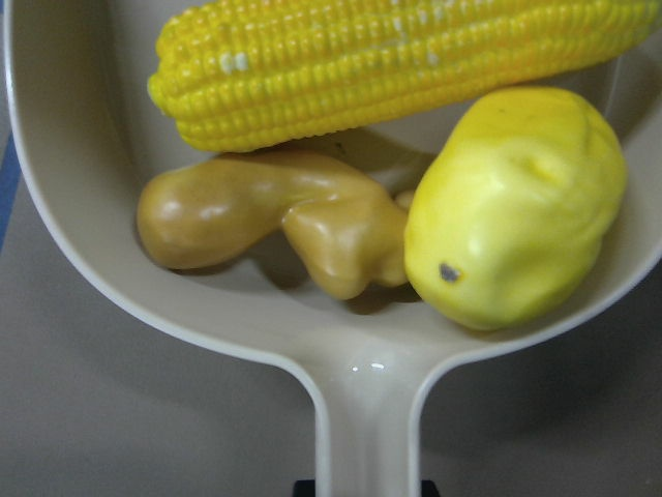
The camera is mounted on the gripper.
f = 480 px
Of the two, the spot at <71, 254> and the spot at <12, 290>, which one is farther back?
(a) the spot at <12, 290>
(b) the spot at <71, 254>
a
Nearer to camera: the spot at <577, 478>, or the spot at <240, 36>?
(a) the spot at <577, 478>
(b) the spot at <240, 36>
b
Distance of the spot at <571, 133> from the lens?
(a) 0.21 m
(b) 0.13 m
b
Does the spot at <227, 477> sit beyond the 0.5 m mark from the camera?
(a) Yes
(b) No
b
